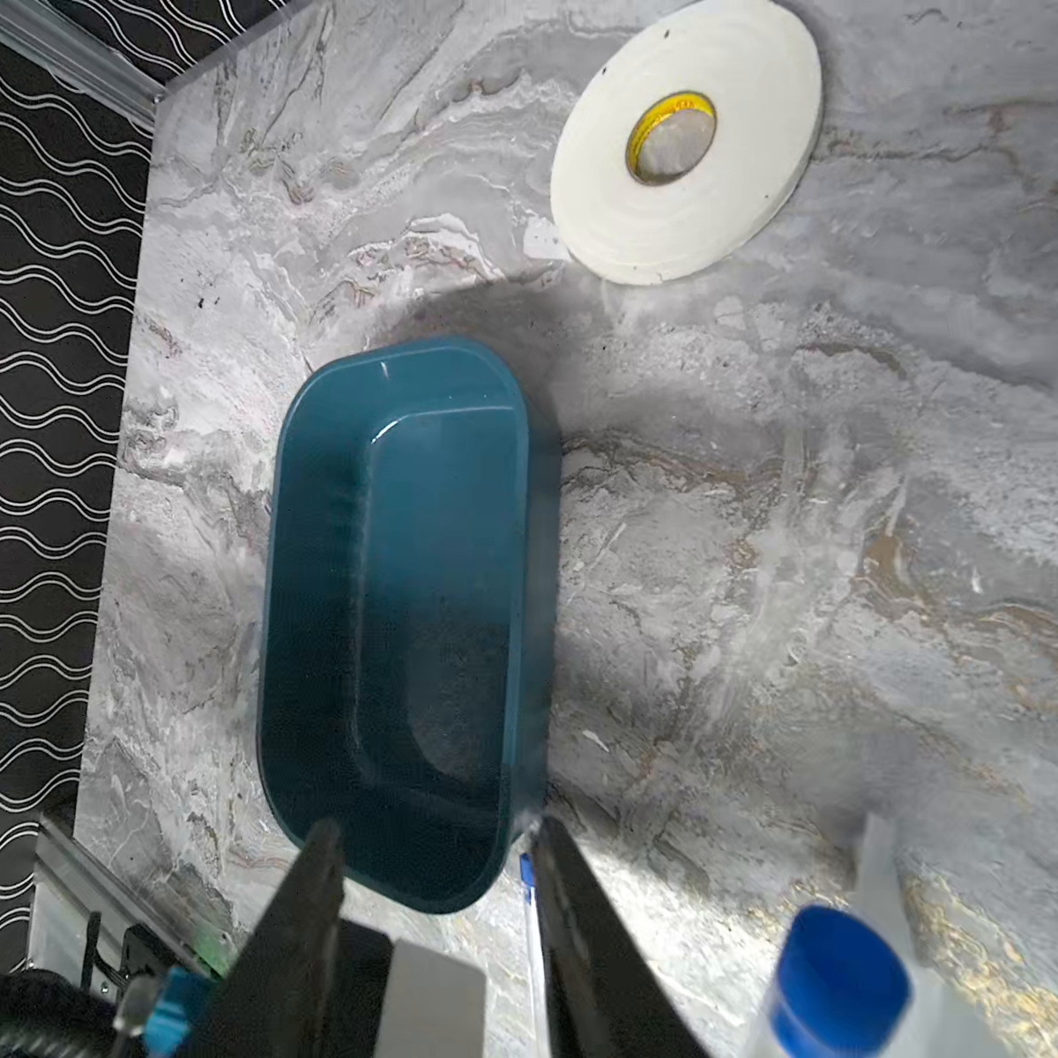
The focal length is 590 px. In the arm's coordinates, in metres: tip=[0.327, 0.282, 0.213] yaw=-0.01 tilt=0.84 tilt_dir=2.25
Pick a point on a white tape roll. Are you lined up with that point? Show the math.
White tape roll: pixel (728, 56)
Where the gripper would land, going straight down: (714, 706)
Offset right in the picture: about 0.025 m
Offset up in the picture: about 0.269 m
Picture right, in the arm's axes = (cos(yaw), sin(yaw)) = (cos(-0.01), sin(-0.01)) = (1.000, -0.010)
Picture up, in the arm's axes = (-sin(yaw), cos(yaw)) = (0.010, 1.000)
Move = offset right * picture right + offset up * picture up = 0.025 * (1.000, -0.010) + 0.269 * (0.010, 1.000) = (0.028, 0.269) m
Goal = tip + move = (0.327, 0.282) + (0.028, 0.269) = (0.355, 0.551) m
Length of the move = sqrt(0.028^2 + 0.269^2) = 0.270 m
Lined up (within 0.02 m)? 0.270 >= 0.02, so no
